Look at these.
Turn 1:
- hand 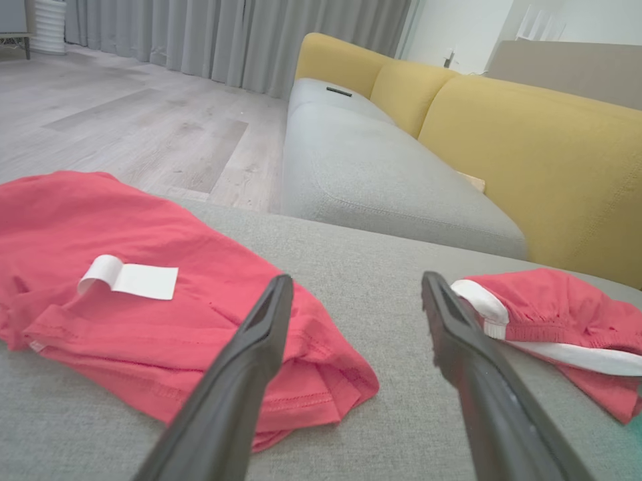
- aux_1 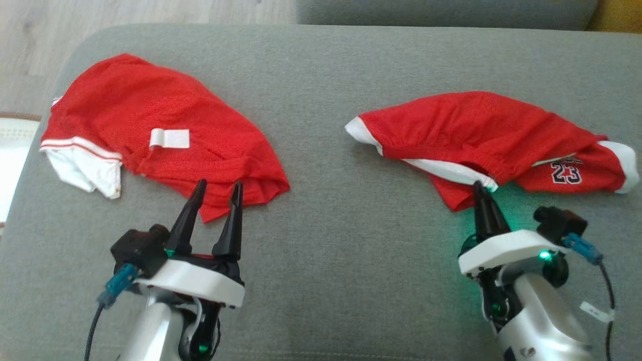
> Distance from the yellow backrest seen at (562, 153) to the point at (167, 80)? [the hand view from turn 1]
~3.02 m.
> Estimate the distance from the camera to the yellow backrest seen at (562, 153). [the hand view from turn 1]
~0.76 m.
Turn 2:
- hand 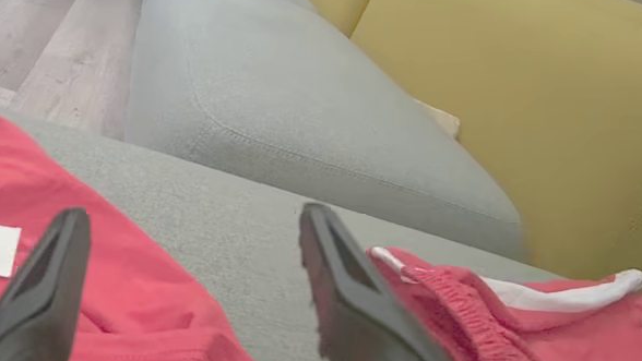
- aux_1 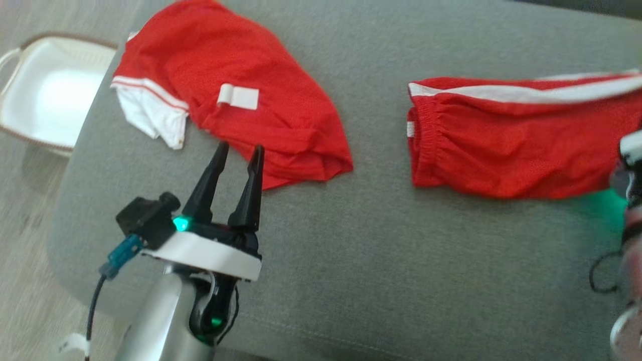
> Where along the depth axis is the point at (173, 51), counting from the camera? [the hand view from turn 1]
~3.27 m.
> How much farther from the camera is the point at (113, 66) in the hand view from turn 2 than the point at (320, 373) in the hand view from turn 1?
1.32 m.
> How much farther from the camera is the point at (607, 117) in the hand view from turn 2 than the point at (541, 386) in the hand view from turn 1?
0.65 m.
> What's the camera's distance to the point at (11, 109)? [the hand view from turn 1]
~1.50 m.
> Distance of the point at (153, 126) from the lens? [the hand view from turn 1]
~1.75 m.
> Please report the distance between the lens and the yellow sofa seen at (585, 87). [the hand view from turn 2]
~0.94 m.
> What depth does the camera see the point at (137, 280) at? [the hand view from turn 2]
~0.24 m.
